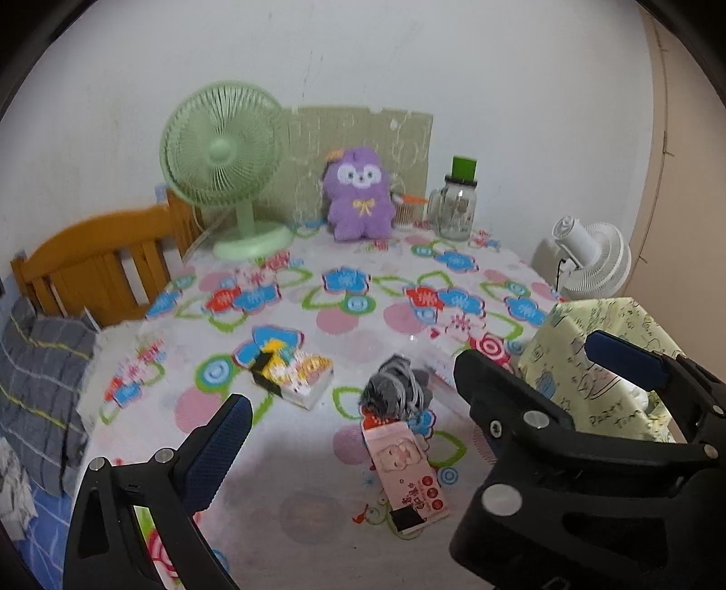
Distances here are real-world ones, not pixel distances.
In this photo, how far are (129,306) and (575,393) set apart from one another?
1012 mm

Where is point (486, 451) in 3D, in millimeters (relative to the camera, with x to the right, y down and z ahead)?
(106, 118, 210)

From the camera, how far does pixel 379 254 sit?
50.3 cm

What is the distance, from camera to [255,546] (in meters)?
0.14

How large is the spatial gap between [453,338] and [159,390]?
34.9 centimetres

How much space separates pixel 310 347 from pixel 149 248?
59.0 cm

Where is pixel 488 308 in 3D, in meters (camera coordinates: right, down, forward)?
(0.179, -0.012, 0.381)

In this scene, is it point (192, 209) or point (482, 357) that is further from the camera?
point (192, 209)

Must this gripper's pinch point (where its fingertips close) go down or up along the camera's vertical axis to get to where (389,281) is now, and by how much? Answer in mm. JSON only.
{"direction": "up", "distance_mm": 90}

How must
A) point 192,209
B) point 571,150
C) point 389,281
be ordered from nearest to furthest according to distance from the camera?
point 389,281
point 192,209
point 571,150

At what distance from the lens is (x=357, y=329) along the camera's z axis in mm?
335

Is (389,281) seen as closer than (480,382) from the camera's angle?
No

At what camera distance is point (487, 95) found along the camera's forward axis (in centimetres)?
49.0

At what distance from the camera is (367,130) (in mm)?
531

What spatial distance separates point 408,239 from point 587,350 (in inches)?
18.95

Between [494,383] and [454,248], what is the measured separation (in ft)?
1.70

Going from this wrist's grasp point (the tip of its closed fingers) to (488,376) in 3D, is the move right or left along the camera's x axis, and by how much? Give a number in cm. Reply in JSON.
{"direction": "right", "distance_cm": 4.0}

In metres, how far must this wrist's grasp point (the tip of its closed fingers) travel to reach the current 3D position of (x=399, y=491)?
0.11

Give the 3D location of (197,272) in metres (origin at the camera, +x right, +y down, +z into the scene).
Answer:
(-0.307, -0.082, 0.439)

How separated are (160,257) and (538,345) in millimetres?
808

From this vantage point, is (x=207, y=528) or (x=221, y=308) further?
(x=221, y=308)

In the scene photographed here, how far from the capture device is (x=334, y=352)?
0.30 meters

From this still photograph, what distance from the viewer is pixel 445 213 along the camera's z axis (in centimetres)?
55.6

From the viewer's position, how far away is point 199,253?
0.50 meters

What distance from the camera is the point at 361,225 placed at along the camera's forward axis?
1.726ft

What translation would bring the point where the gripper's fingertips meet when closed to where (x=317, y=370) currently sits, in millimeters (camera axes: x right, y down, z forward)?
(-45, 14, 121)

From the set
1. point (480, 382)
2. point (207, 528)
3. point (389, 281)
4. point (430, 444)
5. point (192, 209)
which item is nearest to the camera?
point (480, 382)
